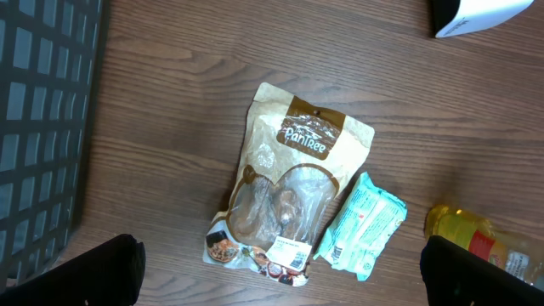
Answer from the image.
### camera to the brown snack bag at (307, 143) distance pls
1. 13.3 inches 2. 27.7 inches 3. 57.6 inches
1

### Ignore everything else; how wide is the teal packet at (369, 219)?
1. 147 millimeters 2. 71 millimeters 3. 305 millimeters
2

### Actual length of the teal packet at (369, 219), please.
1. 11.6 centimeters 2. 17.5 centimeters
1

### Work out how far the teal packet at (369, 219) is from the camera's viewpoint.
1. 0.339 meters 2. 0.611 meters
1

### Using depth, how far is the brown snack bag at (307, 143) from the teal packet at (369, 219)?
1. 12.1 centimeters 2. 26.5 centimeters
1

